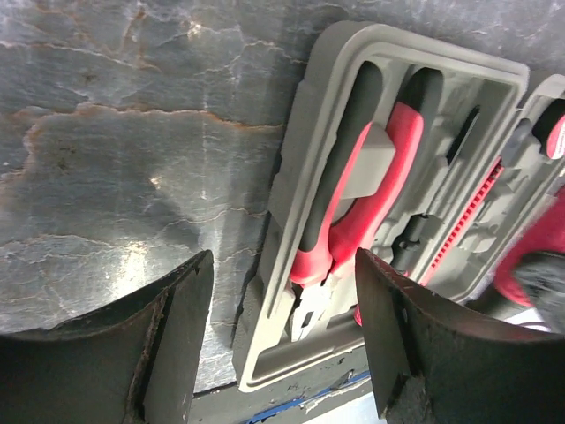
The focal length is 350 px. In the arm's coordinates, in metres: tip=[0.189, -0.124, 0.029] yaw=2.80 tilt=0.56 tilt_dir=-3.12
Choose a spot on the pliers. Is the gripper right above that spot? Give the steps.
Pliers: pixel (324, 260)
Going straight down, the gripper lands at: (283, 258)
Gap right in the image ≈ 0.020 m
Gap up in the image ≈ -0.009 m
Image right, in the arm's axes = (cos(yaw), sin(yaw)) = (cos(2.80), sin(2.80)) = (-0.942, 0.335)
Image up, in the arm's axes = (-sin(yaw), cos(yaw)) = (-0.335, -0.942)
Move = gap right × image right + gap up × image up = 0.020 × (-0.942, 0.335) + (-0.009) × (-0.335, -0.942) = (-0.016, 0.015) m
New position = tip + move = (0.189, -0.124) + (-0.016, 0.015) = (0.173, -0.109) m
Distance to move = √((-0.016)² + 0.015²) = 0.022 m
Lined up (within 0.02 m)? 0.022 ≥ 0.02, so no
